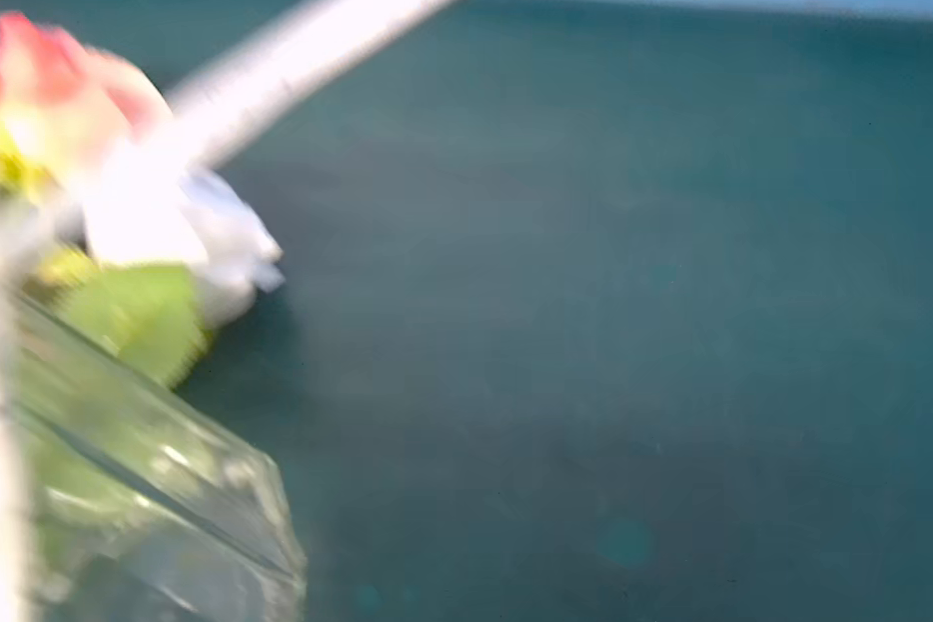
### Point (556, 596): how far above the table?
0.0 inches

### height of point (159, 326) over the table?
1.7 inches

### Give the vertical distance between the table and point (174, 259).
2.2 inches

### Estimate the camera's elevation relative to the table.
9.0 inches

